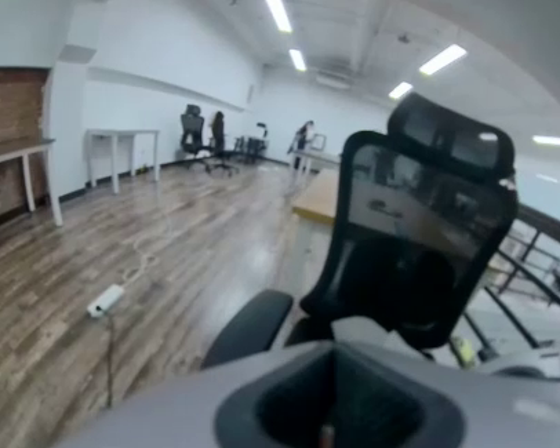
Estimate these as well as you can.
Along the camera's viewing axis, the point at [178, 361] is 31.4 inches out.
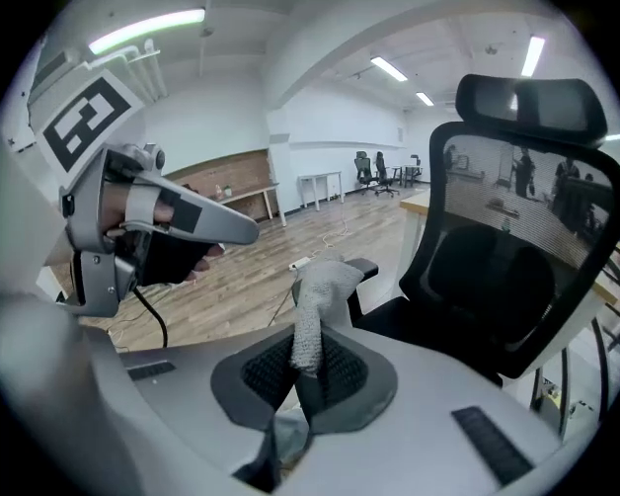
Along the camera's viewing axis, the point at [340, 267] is 4.9 inches out.
